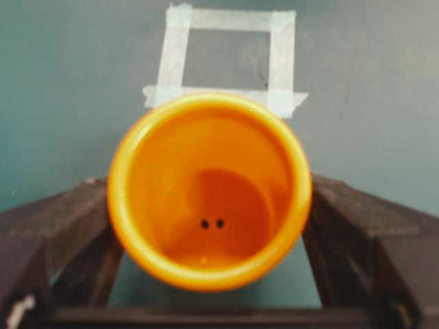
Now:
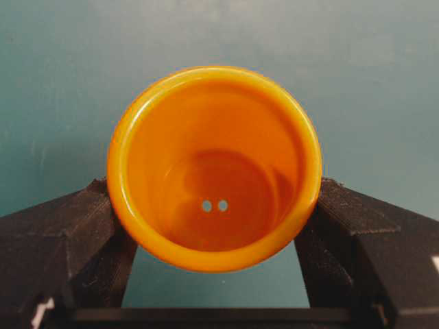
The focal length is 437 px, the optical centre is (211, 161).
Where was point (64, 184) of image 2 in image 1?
out of view
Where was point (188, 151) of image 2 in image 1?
moved
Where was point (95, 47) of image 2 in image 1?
out of view
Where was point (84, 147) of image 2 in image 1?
out of view
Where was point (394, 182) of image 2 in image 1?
out of view
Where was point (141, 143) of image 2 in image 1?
moved
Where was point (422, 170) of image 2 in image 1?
out of view
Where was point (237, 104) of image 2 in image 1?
moved
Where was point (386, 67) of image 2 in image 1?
out of view
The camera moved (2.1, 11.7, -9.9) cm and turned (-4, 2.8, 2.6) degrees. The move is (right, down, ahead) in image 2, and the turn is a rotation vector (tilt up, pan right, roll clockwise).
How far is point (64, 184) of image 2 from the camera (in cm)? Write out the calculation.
Match in image 1: out of view, so can't triangulate
Depth by eye ≈ 20.6 cm
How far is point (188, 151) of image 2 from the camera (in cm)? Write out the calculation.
Match in image 1: it moved, so can't triangulate
Depth by eye ≈ 15.3 cm
